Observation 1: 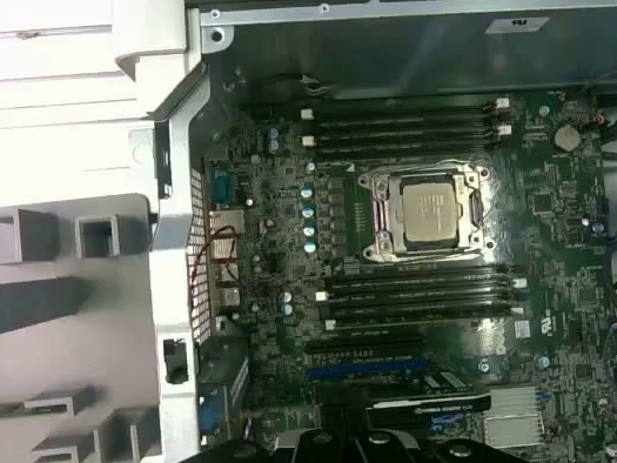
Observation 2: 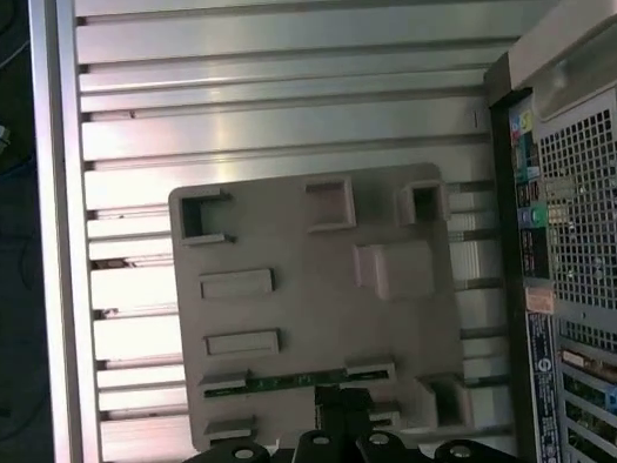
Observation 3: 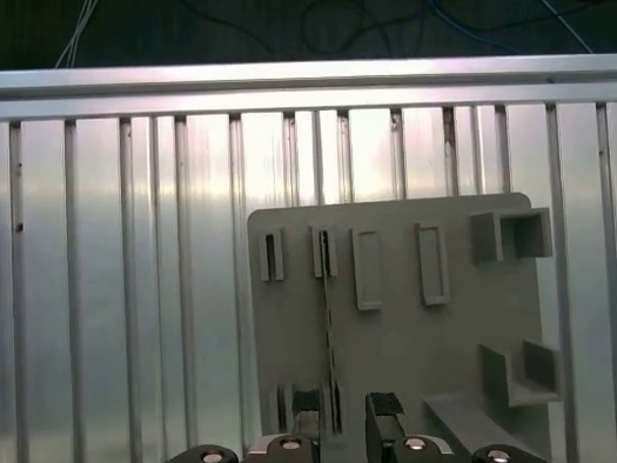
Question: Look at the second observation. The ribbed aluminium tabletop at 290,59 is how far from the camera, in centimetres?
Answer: Approx. 37.8 cm.

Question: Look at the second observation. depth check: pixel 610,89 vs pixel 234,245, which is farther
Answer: Pixel 234,245.

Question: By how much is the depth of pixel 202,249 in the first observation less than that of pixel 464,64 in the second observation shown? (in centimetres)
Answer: 7.4 cm.

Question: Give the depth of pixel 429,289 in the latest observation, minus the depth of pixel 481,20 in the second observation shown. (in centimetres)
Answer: -5.6 cm.

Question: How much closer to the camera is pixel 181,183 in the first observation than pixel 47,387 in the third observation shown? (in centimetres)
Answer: 10.8 cm.

